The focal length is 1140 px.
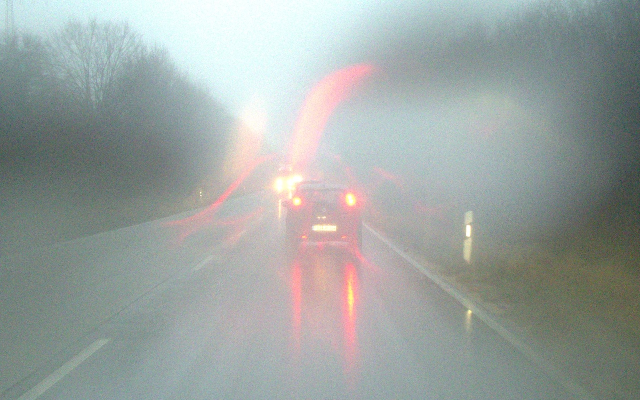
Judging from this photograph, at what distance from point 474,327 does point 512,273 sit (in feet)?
3.70

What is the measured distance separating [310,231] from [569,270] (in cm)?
655

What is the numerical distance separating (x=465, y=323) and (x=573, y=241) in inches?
452

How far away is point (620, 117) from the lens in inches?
1075

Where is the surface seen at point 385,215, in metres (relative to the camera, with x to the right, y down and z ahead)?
(1.42, 0.40, 23.87)

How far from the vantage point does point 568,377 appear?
29.5 feet

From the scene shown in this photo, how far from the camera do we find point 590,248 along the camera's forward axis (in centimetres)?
2658

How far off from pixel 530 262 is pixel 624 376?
10.2 metres

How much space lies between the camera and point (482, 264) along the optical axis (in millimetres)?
18874

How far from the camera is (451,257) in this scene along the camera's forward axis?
1897cm

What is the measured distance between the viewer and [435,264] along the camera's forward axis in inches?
750

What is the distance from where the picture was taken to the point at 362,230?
78.1 ft

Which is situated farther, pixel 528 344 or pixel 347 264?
pixel 347 264

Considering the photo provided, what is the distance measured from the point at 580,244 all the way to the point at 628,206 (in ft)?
6.57

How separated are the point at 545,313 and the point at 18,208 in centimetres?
2739

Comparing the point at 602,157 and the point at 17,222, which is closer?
the point at 602,157

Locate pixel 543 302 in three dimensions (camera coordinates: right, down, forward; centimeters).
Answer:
(283, 133, 1435)

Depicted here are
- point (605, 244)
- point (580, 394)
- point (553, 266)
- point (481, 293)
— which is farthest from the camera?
point (605, 244)

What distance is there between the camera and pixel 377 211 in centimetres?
2391

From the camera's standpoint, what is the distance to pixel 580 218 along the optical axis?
94.3 ft

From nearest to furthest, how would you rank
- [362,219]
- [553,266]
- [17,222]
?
[553,266] → [362,219] → [17,222]

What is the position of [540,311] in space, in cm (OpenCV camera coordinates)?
(253, 130, 1299)

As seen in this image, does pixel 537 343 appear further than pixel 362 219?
No
